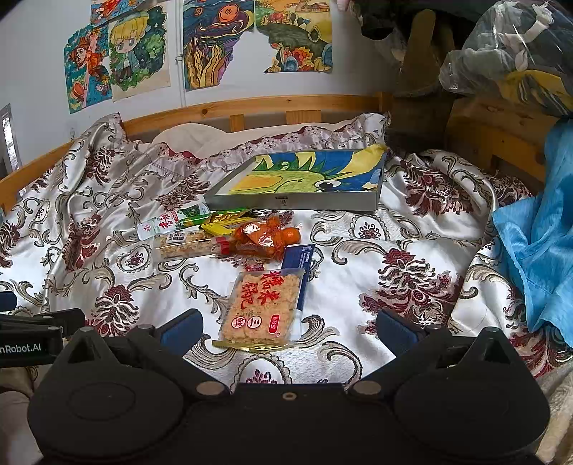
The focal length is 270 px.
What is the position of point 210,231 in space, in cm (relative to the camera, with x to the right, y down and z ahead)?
(-12.0, -2.2, 38.9)

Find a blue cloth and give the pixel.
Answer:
[537,228]

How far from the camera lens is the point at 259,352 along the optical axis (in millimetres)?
252

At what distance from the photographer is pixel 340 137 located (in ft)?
2.498

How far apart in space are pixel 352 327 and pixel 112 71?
1.152 m

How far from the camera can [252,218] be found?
47.4 cm

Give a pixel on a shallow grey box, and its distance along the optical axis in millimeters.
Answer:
(296, 204), 475 millimeters

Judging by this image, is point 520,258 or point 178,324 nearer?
point 178,324

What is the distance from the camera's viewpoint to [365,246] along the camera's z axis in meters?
0.370

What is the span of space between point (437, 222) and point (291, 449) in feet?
1.538

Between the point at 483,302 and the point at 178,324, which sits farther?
the point at 483,302

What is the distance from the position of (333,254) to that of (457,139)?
0.433 m

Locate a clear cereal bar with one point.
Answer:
[183, 245]

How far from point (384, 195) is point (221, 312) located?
38.2 cm

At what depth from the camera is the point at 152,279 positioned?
0.359 metres

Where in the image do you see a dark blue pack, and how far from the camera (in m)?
[299,256], 0.379 m

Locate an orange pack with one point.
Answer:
[265,236]

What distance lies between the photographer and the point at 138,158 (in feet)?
2.272

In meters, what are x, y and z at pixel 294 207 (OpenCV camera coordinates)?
(0.007, -0.071, 0.479)

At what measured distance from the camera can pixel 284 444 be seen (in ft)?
0.131

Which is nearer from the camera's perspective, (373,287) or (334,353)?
(334,353)

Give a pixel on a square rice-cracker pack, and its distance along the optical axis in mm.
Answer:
[260, 308], 283 mm

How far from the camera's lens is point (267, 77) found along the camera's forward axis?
2.631 feet
